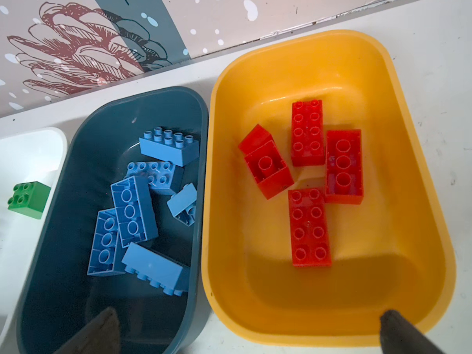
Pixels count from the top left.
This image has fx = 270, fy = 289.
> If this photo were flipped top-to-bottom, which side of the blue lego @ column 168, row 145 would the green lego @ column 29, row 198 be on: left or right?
left
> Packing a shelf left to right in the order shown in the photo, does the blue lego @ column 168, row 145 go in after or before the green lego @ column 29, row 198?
after
